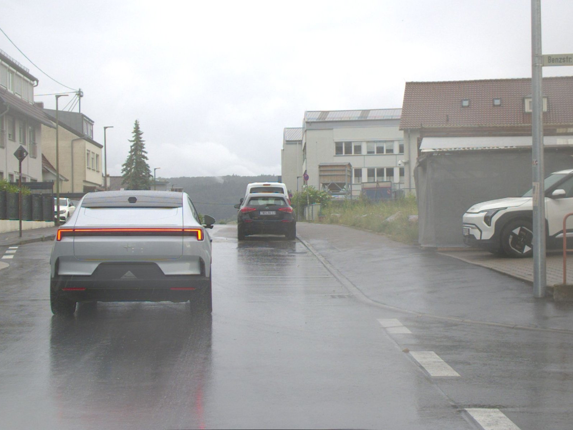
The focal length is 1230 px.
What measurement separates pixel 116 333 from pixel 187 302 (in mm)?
884

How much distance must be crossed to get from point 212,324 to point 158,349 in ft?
2.29

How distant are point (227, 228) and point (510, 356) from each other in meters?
9.42

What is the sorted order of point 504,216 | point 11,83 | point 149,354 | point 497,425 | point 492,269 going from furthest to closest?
1. point 11,83
2. point 504,216
3. point 492,269
4. point 149,354
5. point 497,425

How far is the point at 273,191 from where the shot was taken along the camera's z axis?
1467 inches

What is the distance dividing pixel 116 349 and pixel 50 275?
1145mm

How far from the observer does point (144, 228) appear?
13953 millimetres

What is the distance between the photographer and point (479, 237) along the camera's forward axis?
22.4 meters

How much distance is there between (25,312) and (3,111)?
160 ft

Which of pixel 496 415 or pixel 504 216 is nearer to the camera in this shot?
pixel 496 415

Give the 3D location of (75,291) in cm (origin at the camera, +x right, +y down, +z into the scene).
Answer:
(-242, 88, 1404)

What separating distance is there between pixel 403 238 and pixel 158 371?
17.6m

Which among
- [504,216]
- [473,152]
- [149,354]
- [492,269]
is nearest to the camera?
[149,354]

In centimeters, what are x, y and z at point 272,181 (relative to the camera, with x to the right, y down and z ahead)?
(-50, -120, 4350)

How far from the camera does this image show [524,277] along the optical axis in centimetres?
1765

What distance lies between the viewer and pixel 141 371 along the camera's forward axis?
14.1 metres

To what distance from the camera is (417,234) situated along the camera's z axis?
30.6 meters

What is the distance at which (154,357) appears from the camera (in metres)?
14.0

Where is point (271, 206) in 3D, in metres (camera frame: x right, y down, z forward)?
(-0.44, -0.26, 36.82)

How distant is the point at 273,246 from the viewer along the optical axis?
121 ft

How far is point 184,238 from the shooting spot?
14240 mm

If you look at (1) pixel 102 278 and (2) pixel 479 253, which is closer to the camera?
(1) pixel 102 278

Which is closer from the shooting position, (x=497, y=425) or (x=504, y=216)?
(x=497, y=425)
